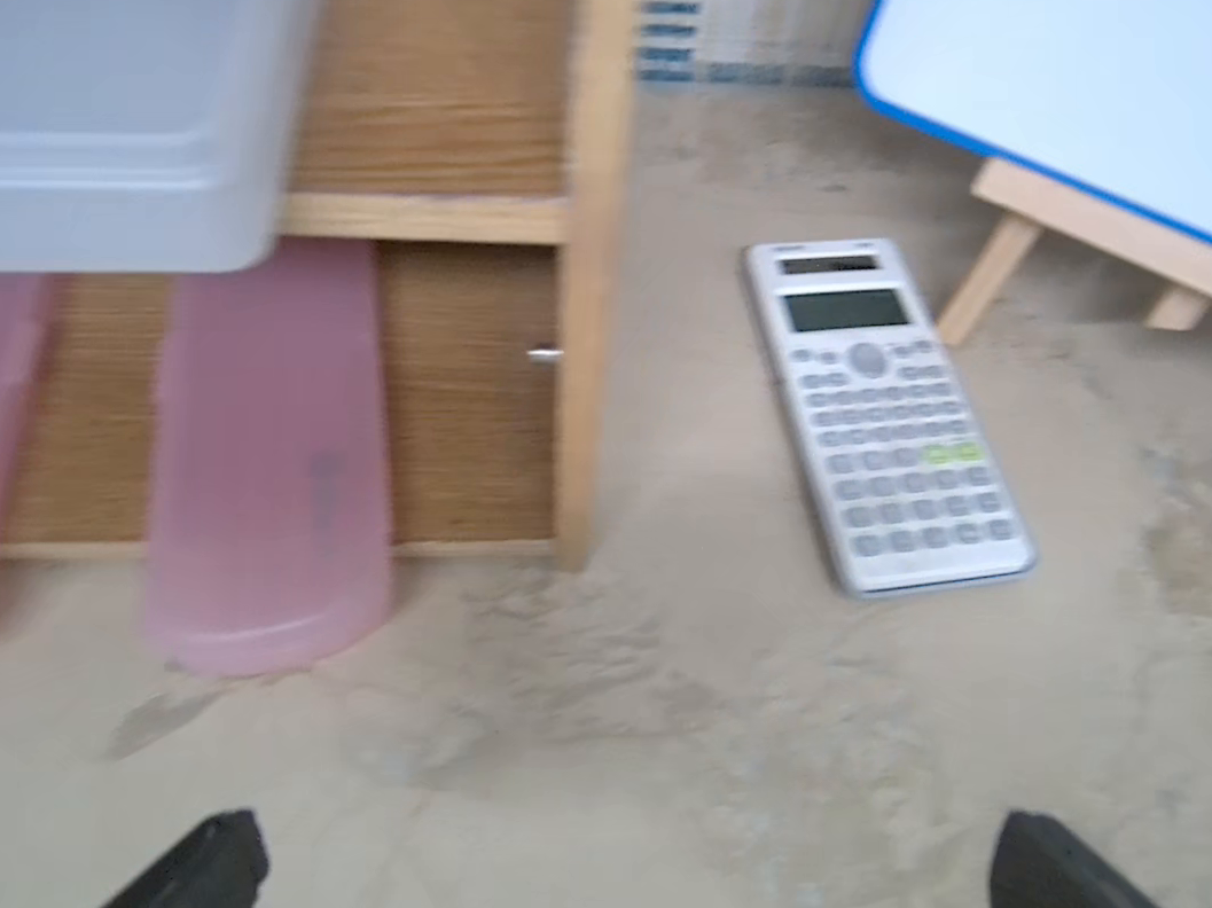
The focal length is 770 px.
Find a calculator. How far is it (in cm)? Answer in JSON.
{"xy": [920, 521], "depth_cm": 31.1}
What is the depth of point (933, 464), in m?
0.324
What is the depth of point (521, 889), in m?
0.244
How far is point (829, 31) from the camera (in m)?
0.489
